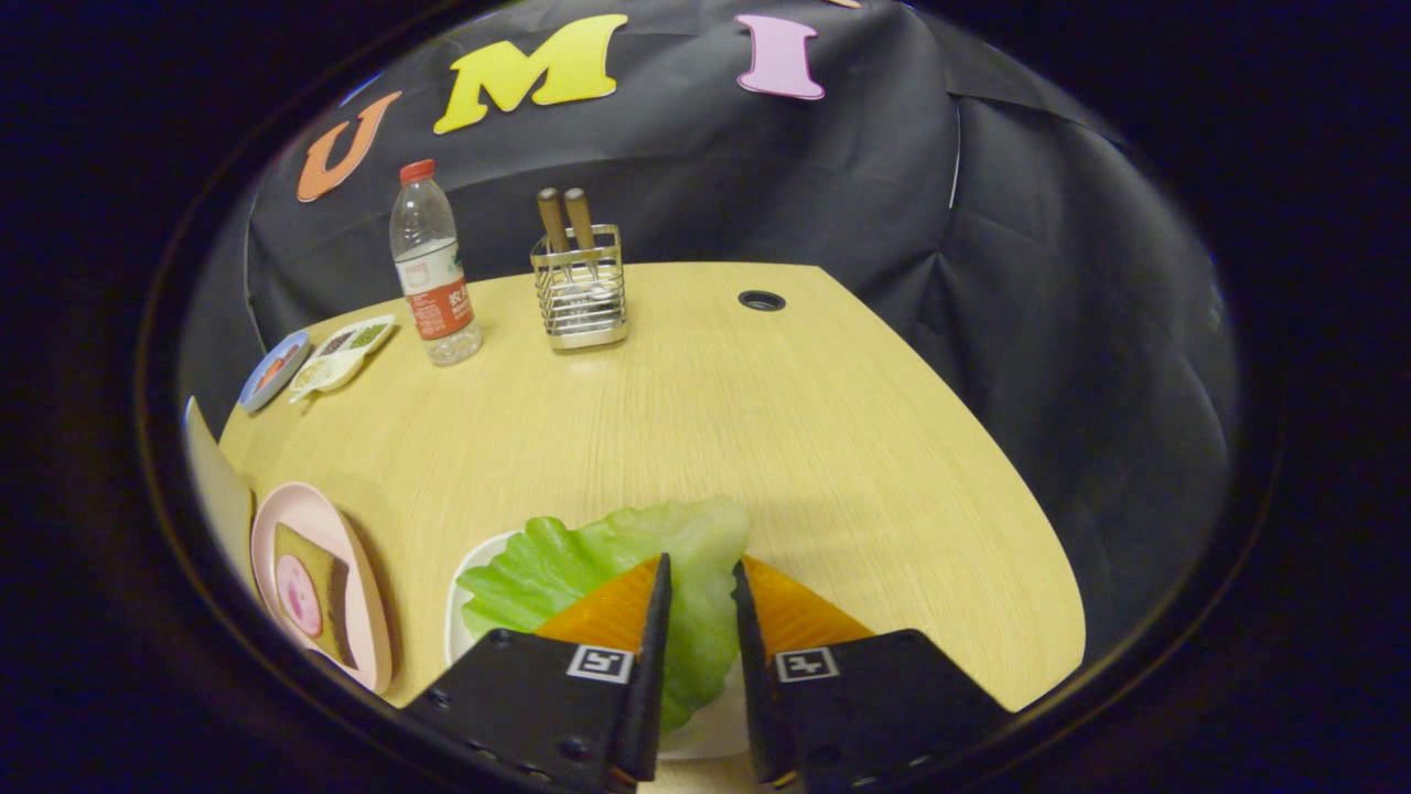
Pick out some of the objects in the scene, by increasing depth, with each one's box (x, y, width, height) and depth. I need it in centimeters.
1. wooden handled utensil: [537, 187, 33, 67], 16.9 cm
2. wooden handled utensil: [564, 187, 35, 93], 18.0 cm

